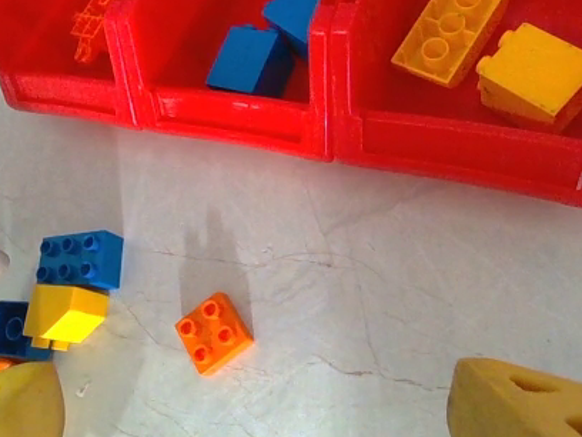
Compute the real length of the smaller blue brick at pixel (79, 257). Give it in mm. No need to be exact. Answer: 50
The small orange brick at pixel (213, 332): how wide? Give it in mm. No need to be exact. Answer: 33
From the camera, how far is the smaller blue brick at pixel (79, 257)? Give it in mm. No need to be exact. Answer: 329
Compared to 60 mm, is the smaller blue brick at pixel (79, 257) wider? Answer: no
